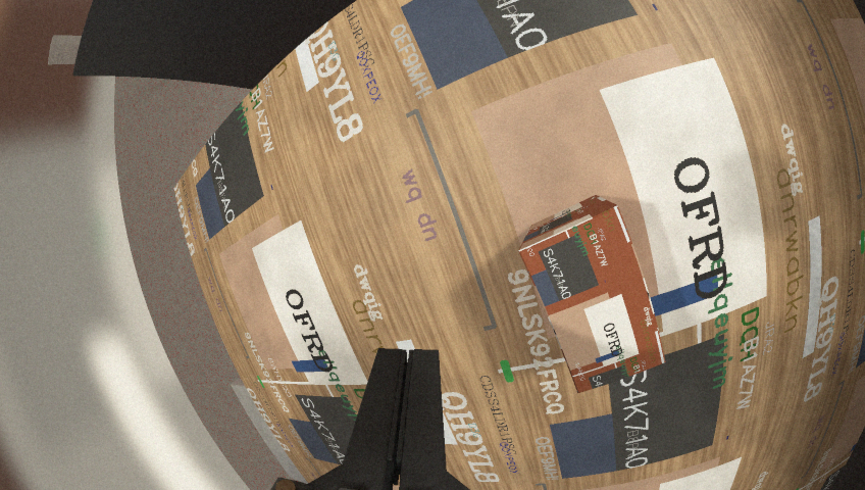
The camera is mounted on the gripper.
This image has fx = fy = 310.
Input: Tell me how much farther the gripper must advance to line up with the box @ (594, 293).
A: 1.1 cm
B: 4.5 cm
C: 2.9 cm
D: 1.8 cm
Output: C
Input: Which is closer to the gripper's jaws: the spot at (361, 20), or the spot at (556, 95)?
A: the spot at (556, 95)
B: the spot at (361, 20)
Output: A
Input: gripper to the box @ (594, 293): go left or go right?
A: right
B: left
Output: A
Input: In the photo, does the spot at (653, 446) appear to the left of the hand?
A: No
B: Yes
Output: A
Input: up or down in the cam view to aim at the box @ (594, 293)
A: down
B: up
Output: B
Input: Given the gripper's current pointing direction, how far ahead of the fingertips is the spot at (653, 446)?
A: 3.4 cm
B: 1.0 cm
C: 1.8 cm
Output: A
Input: Up or down, in the image from the gripper's camera, to point the fingers at the spot at (653, 446)?
A: up
B: down
Output: B
